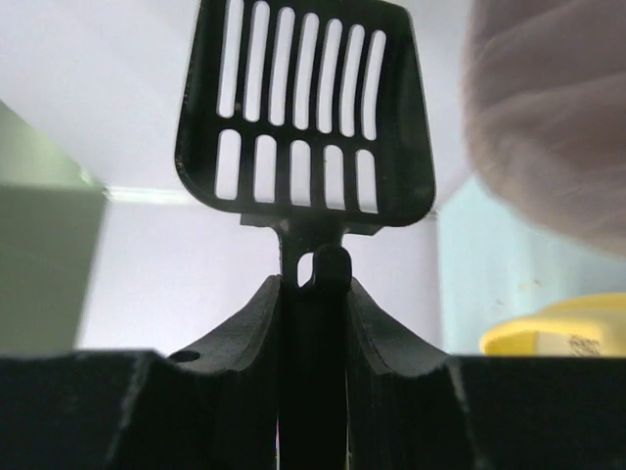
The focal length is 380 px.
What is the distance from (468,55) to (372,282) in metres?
0.884

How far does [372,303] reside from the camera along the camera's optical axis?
0.110 m

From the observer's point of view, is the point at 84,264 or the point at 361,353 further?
the point at 84,264

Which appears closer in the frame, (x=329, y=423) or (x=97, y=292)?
(x=329, y=423)

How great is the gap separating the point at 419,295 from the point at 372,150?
0.949m

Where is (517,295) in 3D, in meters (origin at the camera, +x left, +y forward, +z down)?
(-0.331, 0.609, 0.097)

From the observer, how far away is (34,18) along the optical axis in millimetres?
534

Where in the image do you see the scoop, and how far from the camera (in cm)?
[304,109], 17.3 cm

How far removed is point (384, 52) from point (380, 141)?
0.045 meters

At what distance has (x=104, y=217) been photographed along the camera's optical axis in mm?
1070

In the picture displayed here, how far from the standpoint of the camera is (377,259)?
1.092 meters

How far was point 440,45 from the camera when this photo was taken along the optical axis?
0.509 m

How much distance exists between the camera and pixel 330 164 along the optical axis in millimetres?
168

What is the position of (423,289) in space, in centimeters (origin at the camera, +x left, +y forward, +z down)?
(-30.9, 106.8, 15.2)

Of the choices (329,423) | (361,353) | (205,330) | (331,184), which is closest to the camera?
(361,353)

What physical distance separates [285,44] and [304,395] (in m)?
0.144

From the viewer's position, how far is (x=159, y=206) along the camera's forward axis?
1090mm

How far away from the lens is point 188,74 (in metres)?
0.143
